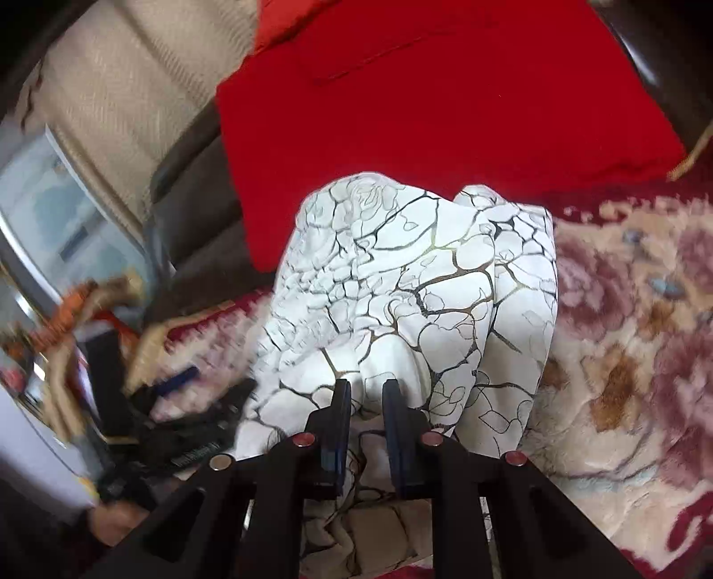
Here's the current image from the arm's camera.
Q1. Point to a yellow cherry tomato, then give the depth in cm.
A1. No yellow cherry tomato in view.

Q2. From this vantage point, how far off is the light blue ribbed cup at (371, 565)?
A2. Not in frame.

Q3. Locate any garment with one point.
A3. (401, 290)

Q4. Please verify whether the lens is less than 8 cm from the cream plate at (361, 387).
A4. No cream plate in view.

